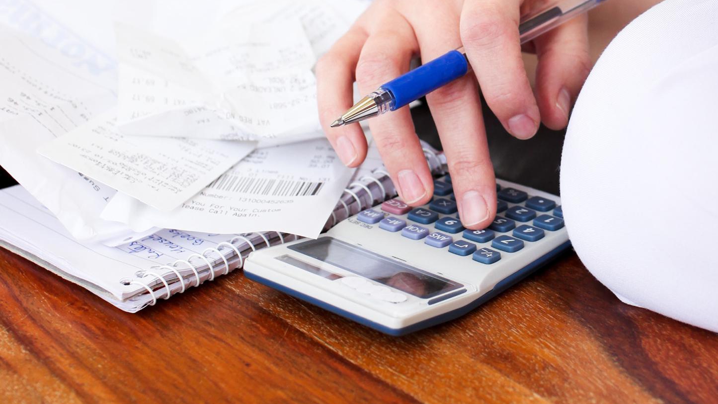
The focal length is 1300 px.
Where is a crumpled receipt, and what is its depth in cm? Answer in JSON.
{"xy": [220, 82], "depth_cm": 63.8}
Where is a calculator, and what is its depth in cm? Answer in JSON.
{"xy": [415, 258], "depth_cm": 54.7}
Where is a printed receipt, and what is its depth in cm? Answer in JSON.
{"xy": [255, 195], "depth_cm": 58.5}
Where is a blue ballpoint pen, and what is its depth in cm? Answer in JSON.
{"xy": [459, 58], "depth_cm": 56.6}
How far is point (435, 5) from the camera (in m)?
0.594
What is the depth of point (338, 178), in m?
0.603
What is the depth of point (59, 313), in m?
0.525
